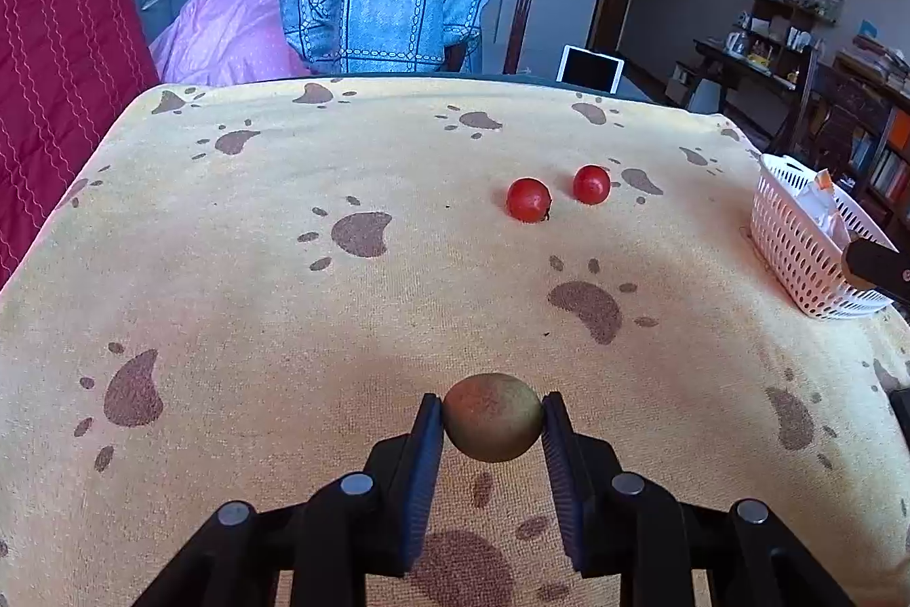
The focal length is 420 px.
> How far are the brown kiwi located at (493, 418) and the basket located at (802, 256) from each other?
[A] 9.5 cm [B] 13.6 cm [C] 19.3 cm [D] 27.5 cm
[D]
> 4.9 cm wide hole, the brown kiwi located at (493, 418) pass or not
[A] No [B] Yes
[B]
